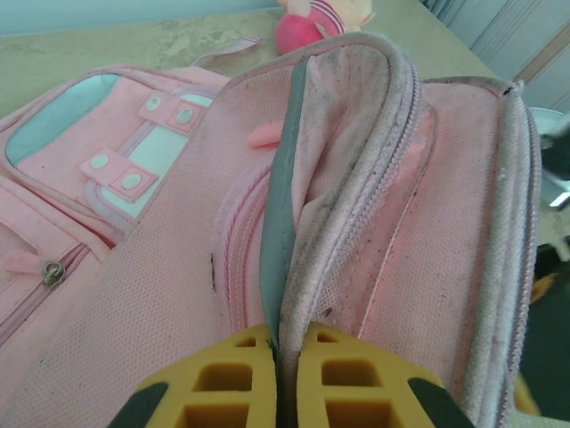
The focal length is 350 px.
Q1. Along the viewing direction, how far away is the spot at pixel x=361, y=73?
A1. around 123 millimetres

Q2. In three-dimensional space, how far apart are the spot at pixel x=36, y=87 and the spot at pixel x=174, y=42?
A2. around 178 millimetres

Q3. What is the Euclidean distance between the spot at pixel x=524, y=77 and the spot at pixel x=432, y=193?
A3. around 723 millimetres

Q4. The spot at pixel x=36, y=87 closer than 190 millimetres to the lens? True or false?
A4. false

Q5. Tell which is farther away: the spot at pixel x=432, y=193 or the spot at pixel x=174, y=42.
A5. the spot at pixel x=174, y=42

